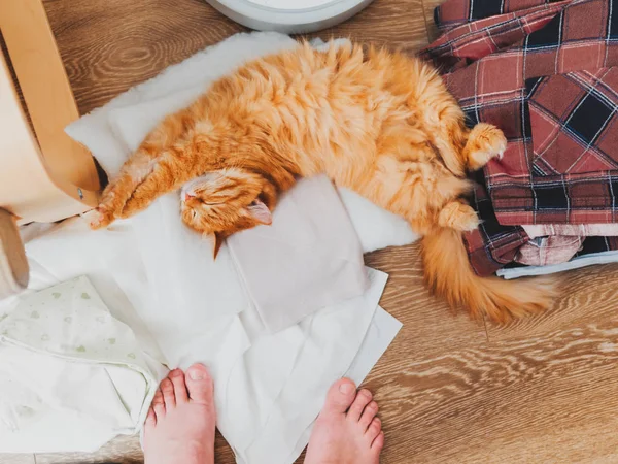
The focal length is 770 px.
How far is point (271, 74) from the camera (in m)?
0.961
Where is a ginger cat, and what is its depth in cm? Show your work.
Pixel: (334, 139)
Edge pixels: (161, 124), (550, 288)
Size in pixels = √((550 - 161)² + (288 - 124)²) = 422 px
Actual size ≈ 53.0 cm
Distance = focal length · actual size / size in pixels = 770 · 53.0 / 422 = 96.7 cm
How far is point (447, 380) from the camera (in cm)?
106.6
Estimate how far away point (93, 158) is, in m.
1.016
